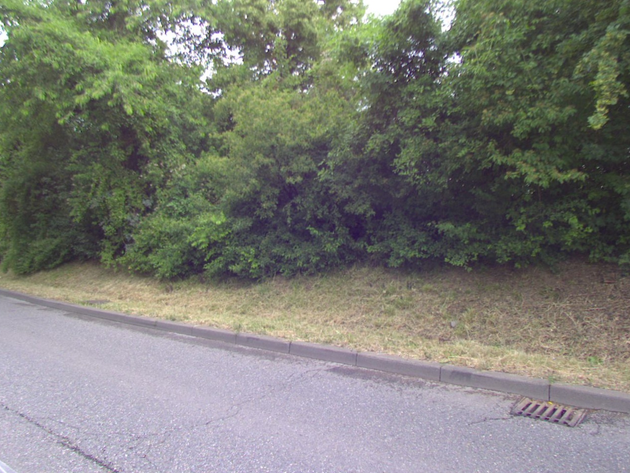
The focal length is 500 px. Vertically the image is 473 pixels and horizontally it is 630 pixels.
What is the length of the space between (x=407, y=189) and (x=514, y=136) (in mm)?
1807

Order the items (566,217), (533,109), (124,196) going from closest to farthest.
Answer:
(533,109) < (566,217) < (124,196)

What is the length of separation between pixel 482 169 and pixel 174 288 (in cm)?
721

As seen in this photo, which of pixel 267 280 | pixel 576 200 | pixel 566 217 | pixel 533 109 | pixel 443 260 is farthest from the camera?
pixel 267 280

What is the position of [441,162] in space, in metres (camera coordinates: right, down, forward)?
(1.78, -1.02, 7.16)

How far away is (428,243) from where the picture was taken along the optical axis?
809cm

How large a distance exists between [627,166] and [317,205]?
187 inches

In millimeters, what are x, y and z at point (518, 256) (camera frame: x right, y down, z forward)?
(2962, 280, 7507)

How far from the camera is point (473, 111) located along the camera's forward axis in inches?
305

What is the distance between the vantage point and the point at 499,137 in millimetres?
6741

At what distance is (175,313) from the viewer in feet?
28.2

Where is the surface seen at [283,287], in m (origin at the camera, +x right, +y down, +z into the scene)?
(-0.61, 0.94, 9.40)

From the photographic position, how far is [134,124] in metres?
12.1

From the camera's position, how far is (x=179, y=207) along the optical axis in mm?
12438

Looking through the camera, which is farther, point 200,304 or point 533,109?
point 200,304

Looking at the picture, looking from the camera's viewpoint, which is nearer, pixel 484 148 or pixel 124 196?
pixel 484 148

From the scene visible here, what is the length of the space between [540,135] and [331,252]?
386cm

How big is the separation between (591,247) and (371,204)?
3178 mm

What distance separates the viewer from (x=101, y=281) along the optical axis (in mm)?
13659

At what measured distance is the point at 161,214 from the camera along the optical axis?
12264 mm

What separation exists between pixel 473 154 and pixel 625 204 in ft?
7.06

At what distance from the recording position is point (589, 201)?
651 centimetres

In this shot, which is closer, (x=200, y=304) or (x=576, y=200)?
(x=576, y=200)
